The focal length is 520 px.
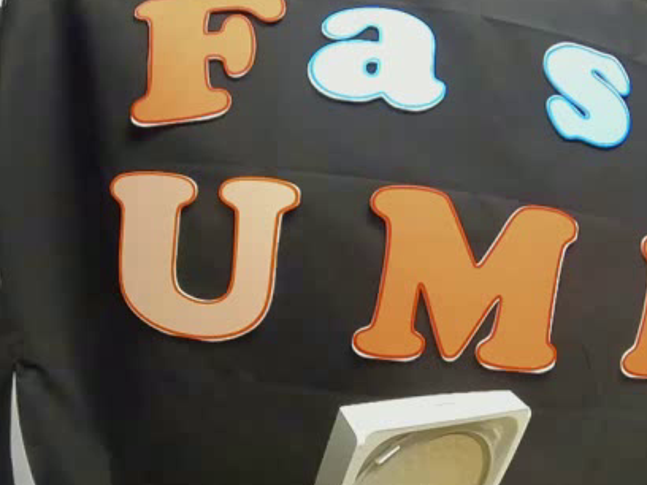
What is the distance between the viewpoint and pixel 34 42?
0.802 m

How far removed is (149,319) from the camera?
31.93 inches

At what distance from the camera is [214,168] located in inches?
31.55

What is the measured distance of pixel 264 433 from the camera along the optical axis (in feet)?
2.628

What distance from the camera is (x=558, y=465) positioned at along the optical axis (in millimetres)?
775

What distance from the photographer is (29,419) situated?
79.3 cm

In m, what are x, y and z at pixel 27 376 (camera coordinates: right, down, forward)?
(-0.551, 0.273, 0.798)

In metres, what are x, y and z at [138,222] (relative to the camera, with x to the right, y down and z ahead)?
(-0.307, -0.044, 0.811)

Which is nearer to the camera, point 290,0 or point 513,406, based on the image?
point 513,406

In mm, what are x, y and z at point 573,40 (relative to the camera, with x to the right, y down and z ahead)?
(483, -449, 813)

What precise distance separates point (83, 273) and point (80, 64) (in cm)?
45.2

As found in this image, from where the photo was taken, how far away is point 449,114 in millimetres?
802

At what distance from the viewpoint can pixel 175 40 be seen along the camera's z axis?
0.808 metres

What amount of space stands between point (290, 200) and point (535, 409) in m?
0.575

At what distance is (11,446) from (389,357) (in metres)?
0.743

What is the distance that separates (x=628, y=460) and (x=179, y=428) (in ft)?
2.875

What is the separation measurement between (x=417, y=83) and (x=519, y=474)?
0.785m

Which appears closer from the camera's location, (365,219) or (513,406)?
(513,406)

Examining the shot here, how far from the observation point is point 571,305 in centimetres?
78.6

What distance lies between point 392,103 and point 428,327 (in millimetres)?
413

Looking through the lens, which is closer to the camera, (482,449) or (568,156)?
(482,449)
